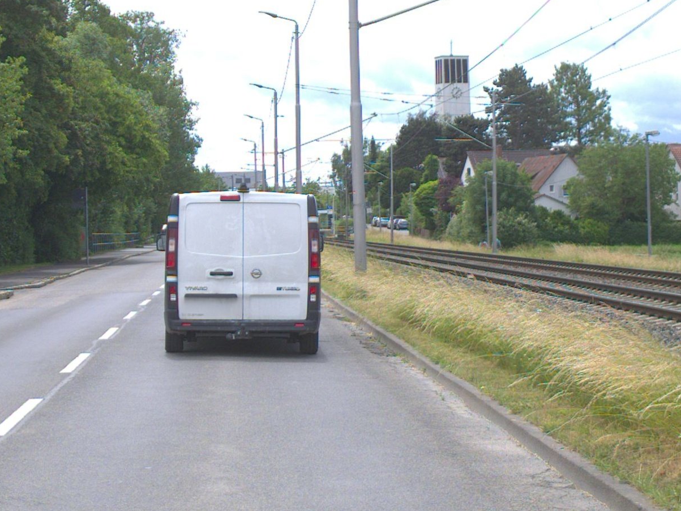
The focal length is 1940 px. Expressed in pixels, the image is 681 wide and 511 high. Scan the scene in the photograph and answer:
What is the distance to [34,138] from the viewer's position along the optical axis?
6327 centimetres

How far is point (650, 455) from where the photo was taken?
37.5 feet

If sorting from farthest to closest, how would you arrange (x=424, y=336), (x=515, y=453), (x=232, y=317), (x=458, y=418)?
1. (x=424, y=336)
2. (x=232, y=317)
3. (x=458, y=418)
4. (x=515, y=453)

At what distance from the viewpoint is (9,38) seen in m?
55.3

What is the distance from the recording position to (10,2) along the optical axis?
6357 cm

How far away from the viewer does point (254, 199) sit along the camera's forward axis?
22.0m

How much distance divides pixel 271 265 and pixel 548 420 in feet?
27.4

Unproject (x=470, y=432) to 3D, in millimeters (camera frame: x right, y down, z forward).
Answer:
(971, 1313, 14537)

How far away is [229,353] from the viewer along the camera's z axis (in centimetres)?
2313

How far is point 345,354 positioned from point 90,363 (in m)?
3.64

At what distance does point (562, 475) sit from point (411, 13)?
25616 mm

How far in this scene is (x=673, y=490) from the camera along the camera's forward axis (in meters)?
10.2

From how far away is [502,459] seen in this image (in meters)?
12.8

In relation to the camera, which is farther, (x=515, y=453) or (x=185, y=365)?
(x=185, y=365)

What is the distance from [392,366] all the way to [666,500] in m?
11.6

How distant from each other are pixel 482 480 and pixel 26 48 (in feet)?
185

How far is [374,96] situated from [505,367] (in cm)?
1878

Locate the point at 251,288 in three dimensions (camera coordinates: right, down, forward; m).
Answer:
(-1.01, 0.37, 21.89)

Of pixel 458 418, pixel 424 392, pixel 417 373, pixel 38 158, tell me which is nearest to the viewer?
pixel 458 418

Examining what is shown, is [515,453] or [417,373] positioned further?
[417,373]

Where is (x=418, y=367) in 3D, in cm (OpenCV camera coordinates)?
(86, 123, 2153)

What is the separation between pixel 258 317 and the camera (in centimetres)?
2188
